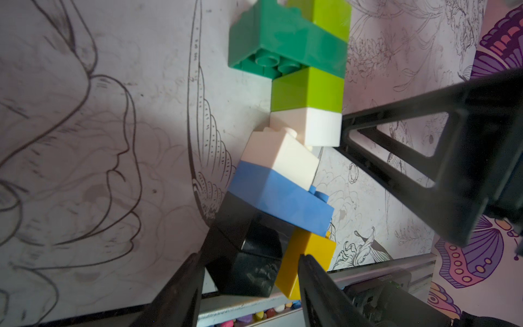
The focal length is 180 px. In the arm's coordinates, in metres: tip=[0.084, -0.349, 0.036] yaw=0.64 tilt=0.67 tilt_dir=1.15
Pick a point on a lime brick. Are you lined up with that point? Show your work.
Lime brick: at (309, 87)
Going straight down, the gripper lands at: (253, 264)
Gap right in the picture ≈ 0.033 m
Gap up in the picture ≈ 0.086 m
Picture right, in the arm's axes = (cos(yaw), sin(yaw)) = (cos(0.64), sin(0.64)) = (0.802, 0.597)
Picture up, in the arm's axes = (-sin(yaw), cos(yaw)) = (-0.597, 0.802)
Move = gap right · picture right + gap up · picture up = 0.033 · (0.802, 0.597) + 0.086 · (-0.597, 0.802) = (-0.025, 0.089) m
New position = tip + move = (0.084, -0.349) + (-0.025, 0.089) = (0.059, -0.260) m
Length of the move = √((-0.025)² + 0.089²) = 0.092 m
Lined up (within 0.02 m)? 0.092 ≥ 0.02, so no
